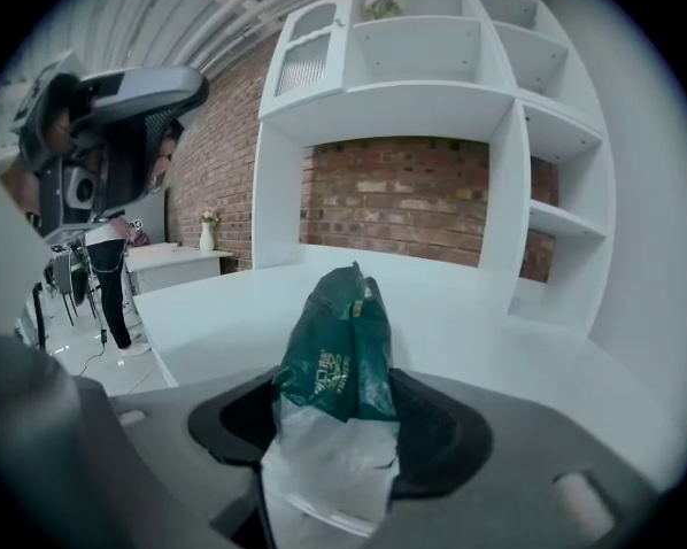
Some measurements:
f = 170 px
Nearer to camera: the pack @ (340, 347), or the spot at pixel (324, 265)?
Should be the pack @ (340, 347).

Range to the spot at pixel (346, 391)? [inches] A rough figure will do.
That's 3 in.

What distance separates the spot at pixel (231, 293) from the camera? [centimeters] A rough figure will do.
Around 34 cm.

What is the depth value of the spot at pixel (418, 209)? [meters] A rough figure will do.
I'd say 0.62 m.

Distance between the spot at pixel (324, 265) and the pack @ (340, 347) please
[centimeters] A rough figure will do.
66 cm

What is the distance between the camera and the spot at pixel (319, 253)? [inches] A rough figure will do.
It's 29 in away.

